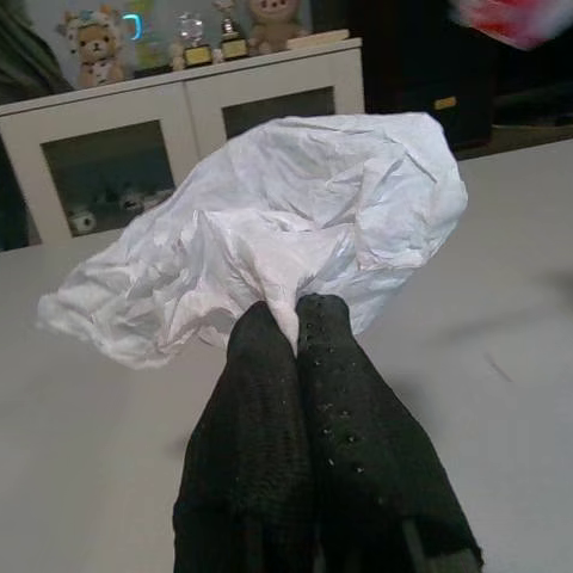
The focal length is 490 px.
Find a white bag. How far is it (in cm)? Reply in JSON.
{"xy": [338, 203], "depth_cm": 12.1}
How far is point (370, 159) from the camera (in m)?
0.119
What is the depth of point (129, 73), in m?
1.096
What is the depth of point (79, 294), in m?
0.147
